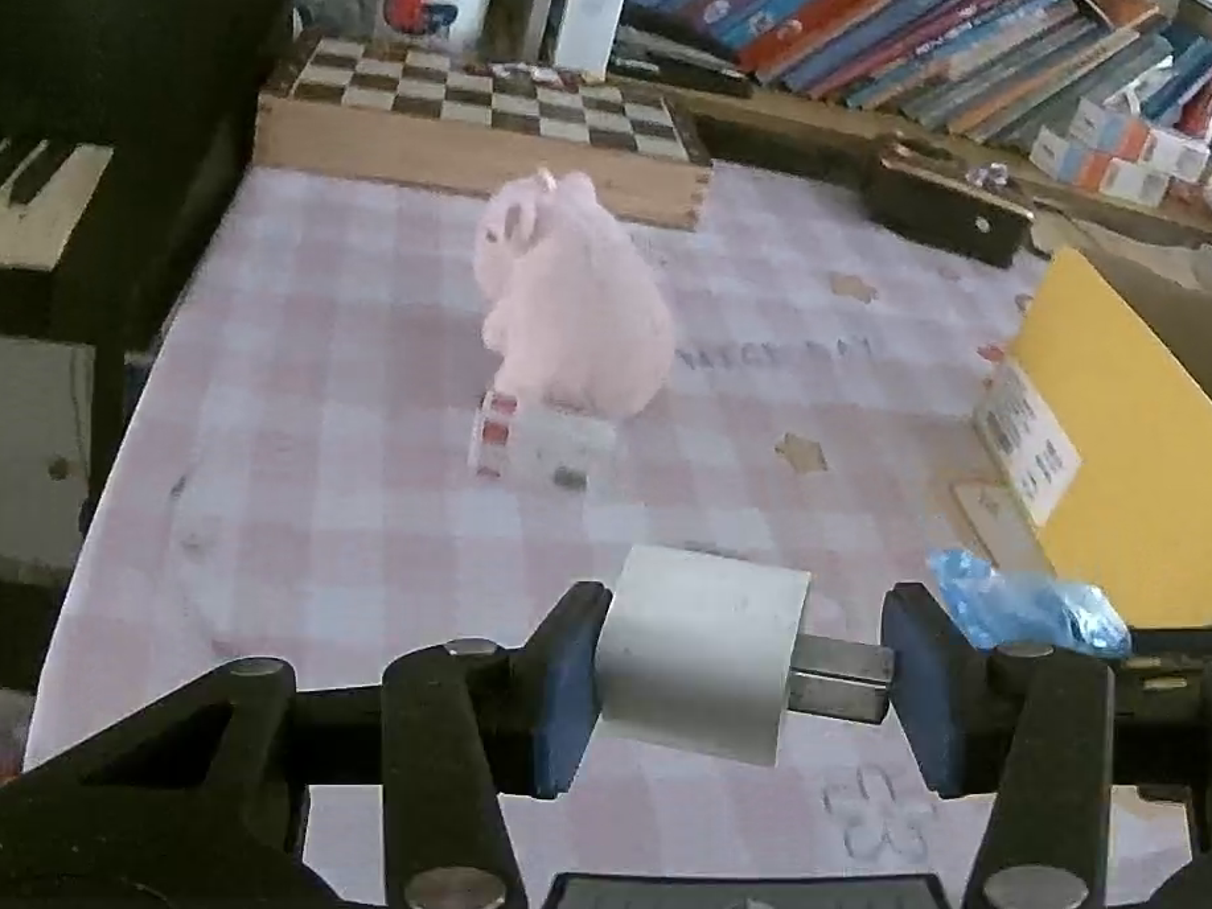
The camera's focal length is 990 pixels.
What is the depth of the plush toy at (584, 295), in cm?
41.8
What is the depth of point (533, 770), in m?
0.10
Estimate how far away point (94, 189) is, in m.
0.43
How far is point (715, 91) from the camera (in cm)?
78.3
